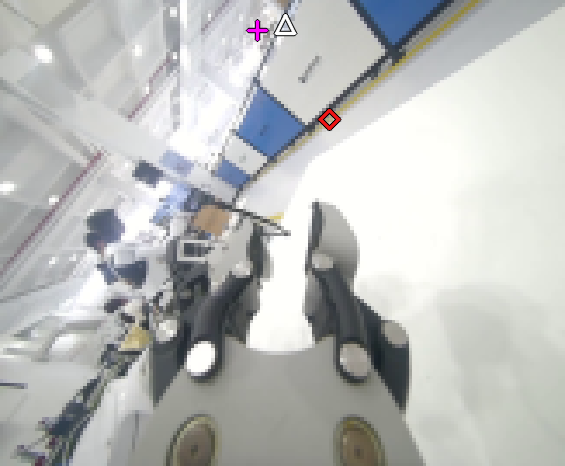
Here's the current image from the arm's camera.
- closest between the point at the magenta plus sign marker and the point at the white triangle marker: the point at the white triangle marker
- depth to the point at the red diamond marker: 2.58 m
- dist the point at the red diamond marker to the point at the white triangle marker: 1.06 m
